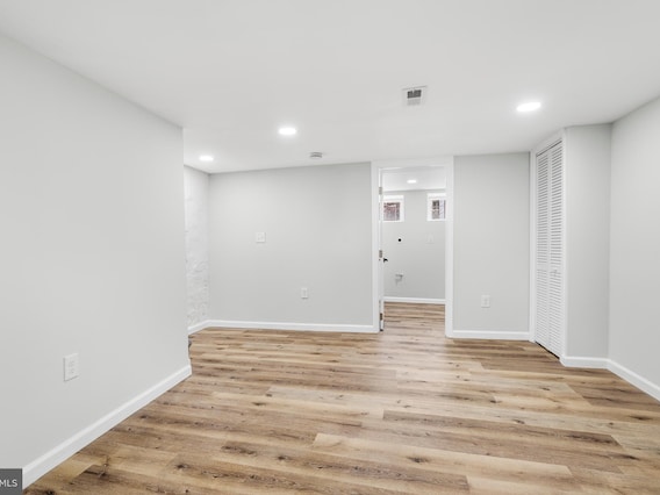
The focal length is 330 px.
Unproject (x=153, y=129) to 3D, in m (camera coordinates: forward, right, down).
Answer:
(2.50, -1.37, -0.92)

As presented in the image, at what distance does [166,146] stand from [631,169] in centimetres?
381

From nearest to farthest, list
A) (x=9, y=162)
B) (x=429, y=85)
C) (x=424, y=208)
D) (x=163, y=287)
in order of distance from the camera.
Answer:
(x=9, y=162) < (x=429, y=85) < (x=163, y=287) < (x=424, y=208)

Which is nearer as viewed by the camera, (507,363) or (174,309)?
(174,309)

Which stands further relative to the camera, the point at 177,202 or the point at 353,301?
the point at 353,301

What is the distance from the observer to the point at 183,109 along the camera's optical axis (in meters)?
2.46

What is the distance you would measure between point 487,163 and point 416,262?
9.74 ft

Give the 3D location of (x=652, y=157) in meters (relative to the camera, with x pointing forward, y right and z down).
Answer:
(2.59, 2.39, -0.67)

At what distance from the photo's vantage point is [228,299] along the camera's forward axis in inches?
184

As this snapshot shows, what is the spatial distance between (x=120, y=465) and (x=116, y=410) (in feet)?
1.59

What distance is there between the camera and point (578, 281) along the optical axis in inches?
125

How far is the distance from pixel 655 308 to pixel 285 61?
311 cm

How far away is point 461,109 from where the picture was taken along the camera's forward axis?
261cm

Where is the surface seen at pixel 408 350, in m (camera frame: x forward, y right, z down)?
(3.72, 0.86, 1.14)

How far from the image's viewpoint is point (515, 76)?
210cm

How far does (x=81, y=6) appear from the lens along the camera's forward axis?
1353 millimetres

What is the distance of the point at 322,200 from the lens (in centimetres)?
443

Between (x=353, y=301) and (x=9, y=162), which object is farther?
(x=353, y=301)

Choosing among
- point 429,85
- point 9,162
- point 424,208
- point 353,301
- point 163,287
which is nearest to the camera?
point 9,162

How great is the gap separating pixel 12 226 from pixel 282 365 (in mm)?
2376

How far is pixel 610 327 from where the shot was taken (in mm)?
3125

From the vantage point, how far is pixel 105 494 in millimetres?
1534

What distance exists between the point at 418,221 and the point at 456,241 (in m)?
2.67
